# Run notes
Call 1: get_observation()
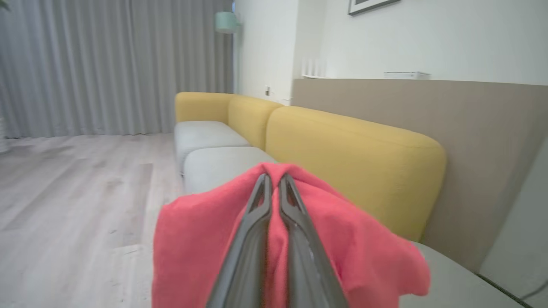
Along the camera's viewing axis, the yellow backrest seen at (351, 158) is 0.88 m out.
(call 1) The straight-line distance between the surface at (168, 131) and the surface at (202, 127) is 1.52 m.
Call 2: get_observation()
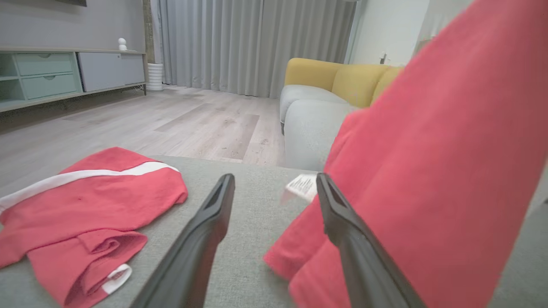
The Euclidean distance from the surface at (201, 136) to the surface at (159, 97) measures 1.44 m.
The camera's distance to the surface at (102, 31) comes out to 2.14 m.
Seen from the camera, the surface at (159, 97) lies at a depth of 2.54 m.
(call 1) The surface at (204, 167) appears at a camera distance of 1.17 m.
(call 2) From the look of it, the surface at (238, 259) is 0.22 m from the camera.
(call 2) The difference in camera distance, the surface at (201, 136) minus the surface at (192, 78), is -1.95 m.
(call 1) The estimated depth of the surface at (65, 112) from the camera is 2.67 m.
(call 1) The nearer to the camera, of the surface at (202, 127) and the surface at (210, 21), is the surface at (202, 127).
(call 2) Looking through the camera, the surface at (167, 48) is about 3.33 m away.
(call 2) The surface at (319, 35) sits 3.26 m from the camera.
